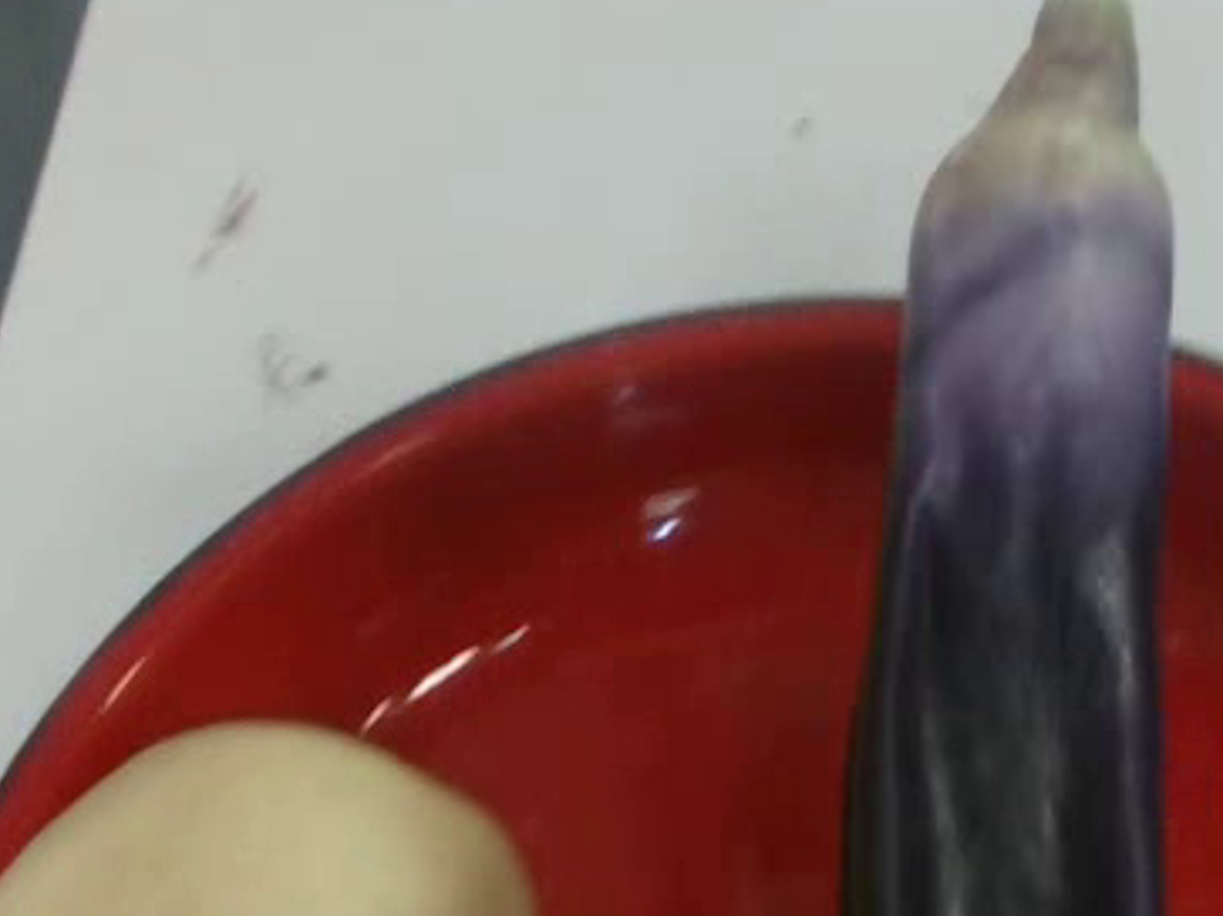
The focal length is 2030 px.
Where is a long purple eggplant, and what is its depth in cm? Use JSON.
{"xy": [1009, 729], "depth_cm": 17.0}
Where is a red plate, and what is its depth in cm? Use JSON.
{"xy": [574, 580], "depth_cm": 31.6}
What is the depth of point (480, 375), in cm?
30.0
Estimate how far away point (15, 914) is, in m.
0.248
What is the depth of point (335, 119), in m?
0.369
